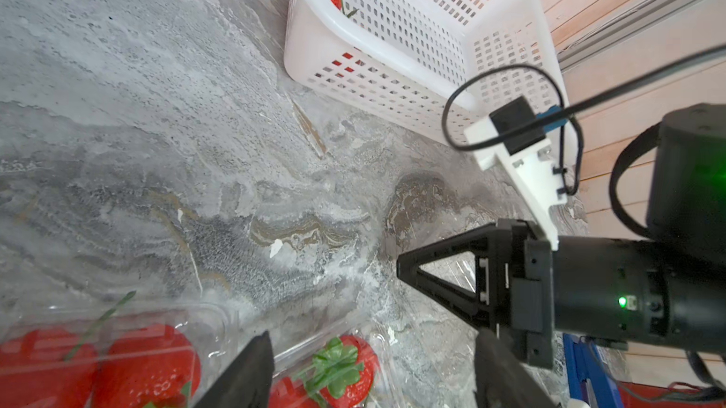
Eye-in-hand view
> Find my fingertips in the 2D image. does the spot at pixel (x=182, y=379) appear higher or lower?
lower
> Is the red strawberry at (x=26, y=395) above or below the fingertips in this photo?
below
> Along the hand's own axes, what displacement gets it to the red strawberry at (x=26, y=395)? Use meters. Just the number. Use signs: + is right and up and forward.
(-0.122, -0.029, 0.002)
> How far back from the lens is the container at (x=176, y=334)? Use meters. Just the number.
0.153
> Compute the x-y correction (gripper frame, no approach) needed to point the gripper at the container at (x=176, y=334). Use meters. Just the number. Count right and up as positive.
(-0.095, -0.049)
